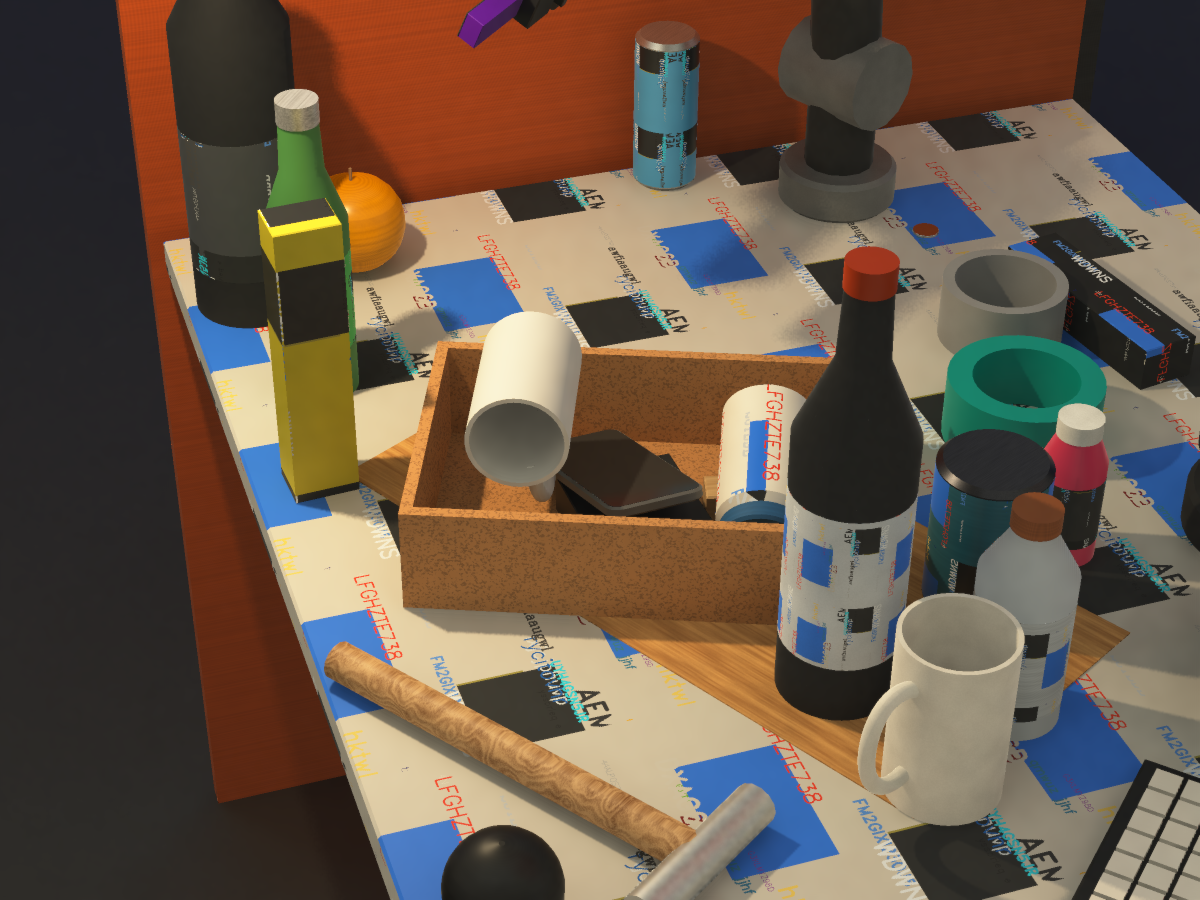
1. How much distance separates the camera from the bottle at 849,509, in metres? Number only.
1.30
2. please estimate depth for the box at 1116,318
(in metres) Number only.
1.70
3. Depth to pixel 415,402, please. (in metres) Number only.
1.67
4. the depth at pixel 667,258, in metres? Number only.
1.83
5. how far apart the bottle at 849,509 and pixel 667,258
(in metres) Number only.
0.58
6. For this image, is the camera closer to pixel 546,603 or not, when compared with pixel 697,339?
yes
